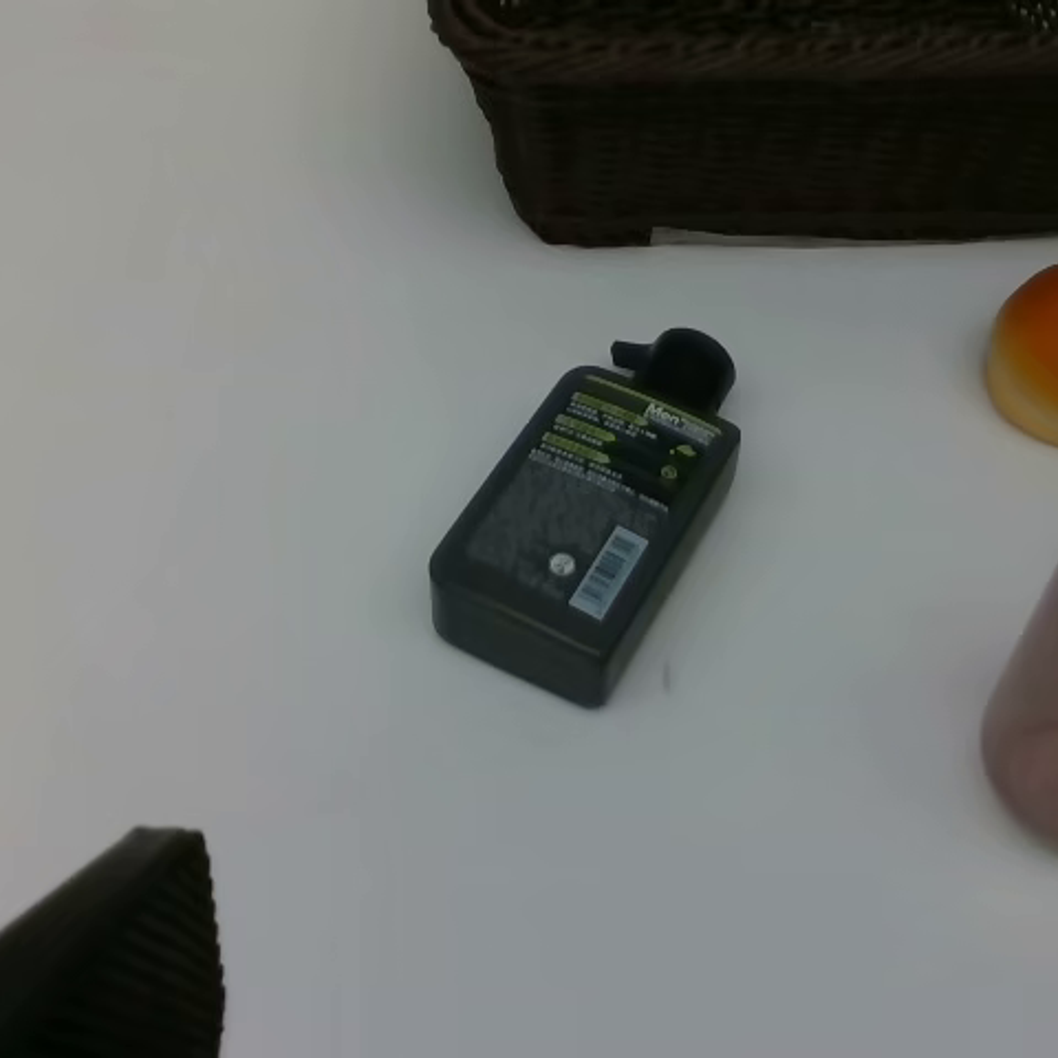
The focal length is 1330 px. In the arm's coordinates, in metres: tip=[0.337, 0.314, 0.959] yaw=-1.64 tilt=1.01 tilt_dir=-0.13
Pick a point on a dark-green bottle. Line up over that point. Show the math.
Dark-green bottle: at (587, 525)
Where the gripper would land: below the picture
Gap right in the picture ≈ 0.012 m
Gap up in the picture ≈ 0.188 m
Picture right, in the arm's axes = (cos(yaw), sin(yaw)) = (cos(-1.64), sin(-1.64)) = (-0.069, -0.998)
Picture up, in the arm's axes = (-sin(yaw), cos(yaw)) = (0.998, -0.069)
Move = gap right * picture right + gap up * picture up = 0.012 * (-0.069, -0.998) + 0.188 * (0.998, -0.069) = (0.187, -0.025) m
Target = tip + move = (0.337, 0.314) + (0.187, -0.025) = (0.524, 0.289) m
Length of the move = sqrt(0.187^2 + (-0.025)^2) = 0.189 m
Already lined up (within 0.02 m)? 0.189 >= 0.02, so no
